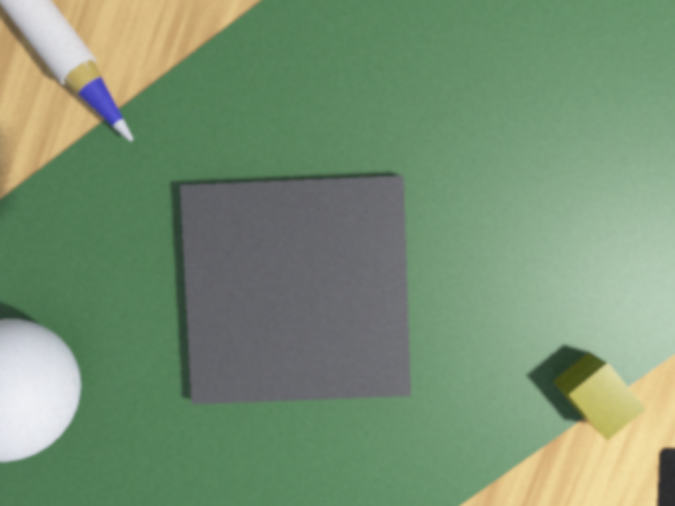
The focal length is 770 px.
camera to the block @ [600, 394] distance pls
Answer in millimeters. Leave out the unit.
308
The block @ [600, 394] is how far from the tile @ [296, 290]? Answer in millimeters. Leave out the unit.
125
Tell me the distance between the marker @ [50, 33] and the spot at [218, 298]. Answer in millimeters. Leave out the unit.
121
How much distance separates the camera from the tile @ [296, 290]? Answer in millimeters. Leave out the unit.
312
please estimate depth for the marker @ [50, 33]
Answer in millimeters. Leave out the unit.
289
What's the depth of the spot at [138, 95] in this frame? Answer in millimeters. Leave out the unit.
309
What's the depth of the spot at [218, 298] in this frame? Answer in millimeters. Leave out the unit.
311
